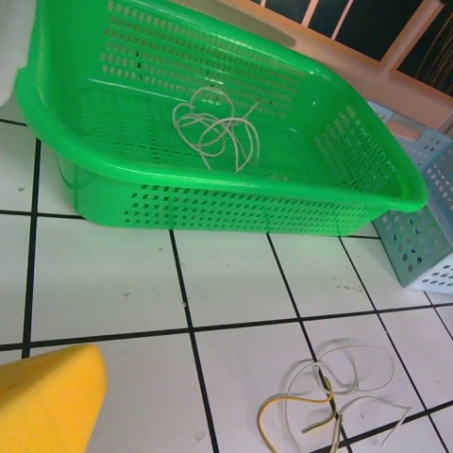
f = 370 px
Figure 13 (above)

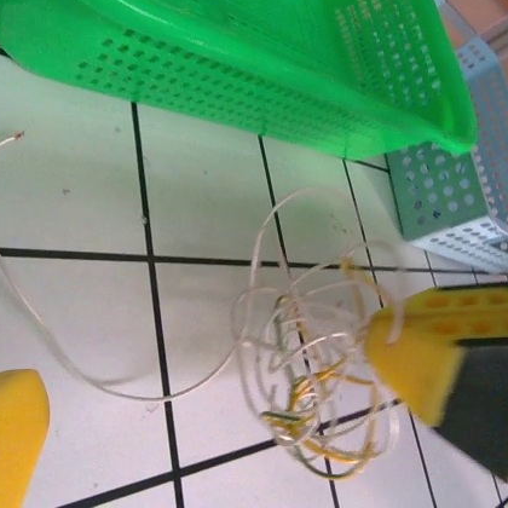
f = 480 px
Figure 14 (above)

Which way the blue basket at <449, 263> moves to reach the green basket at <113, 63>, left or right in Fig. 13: left.
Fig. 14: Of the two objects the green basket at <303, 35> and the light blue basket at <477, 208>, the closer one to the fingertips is the light blue basket.
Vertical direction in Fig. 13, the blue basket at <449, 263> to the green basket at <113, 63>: up.
